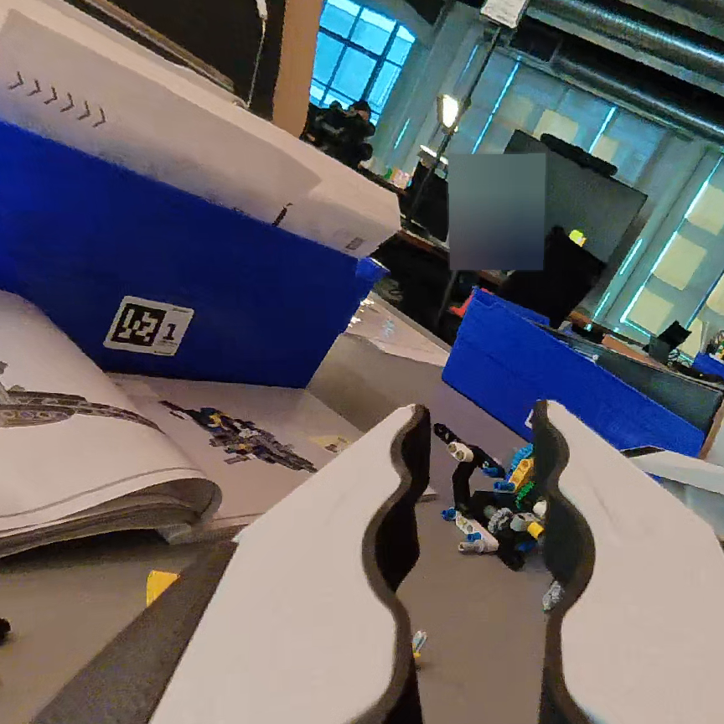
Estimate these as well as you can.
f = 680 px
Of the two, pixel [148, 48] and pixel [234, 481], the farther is pixel [148, 48].
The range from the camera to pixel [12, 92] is 300mm.
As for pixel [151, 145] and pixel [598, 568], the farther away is pixel [151, 145].
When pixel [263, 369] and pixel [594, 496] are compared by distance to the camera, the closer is pixel [594, 496].
